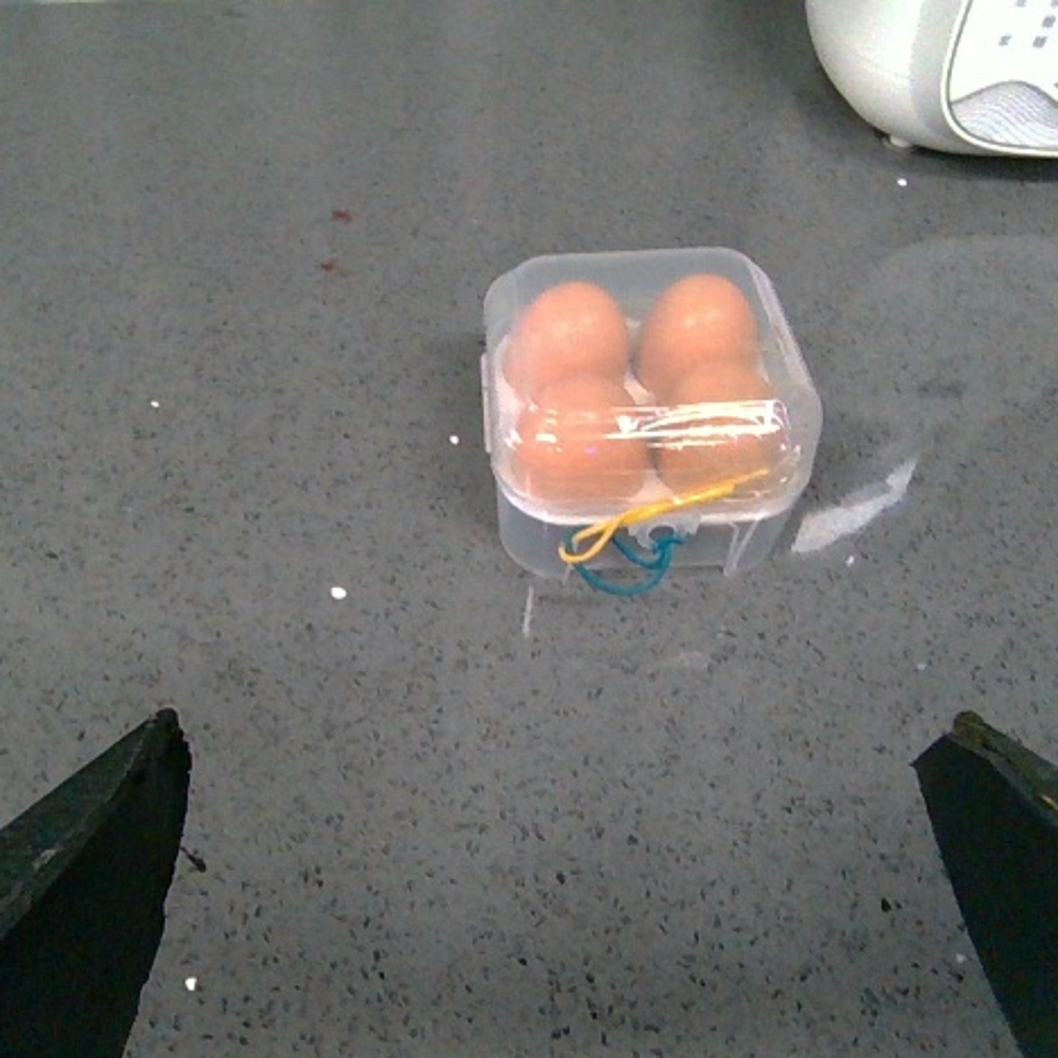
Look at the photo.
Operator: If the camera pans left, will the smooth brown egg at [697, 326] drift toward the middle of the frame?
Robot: no
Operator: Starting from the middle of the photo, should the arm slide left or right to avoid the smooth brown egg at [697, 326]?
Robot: left
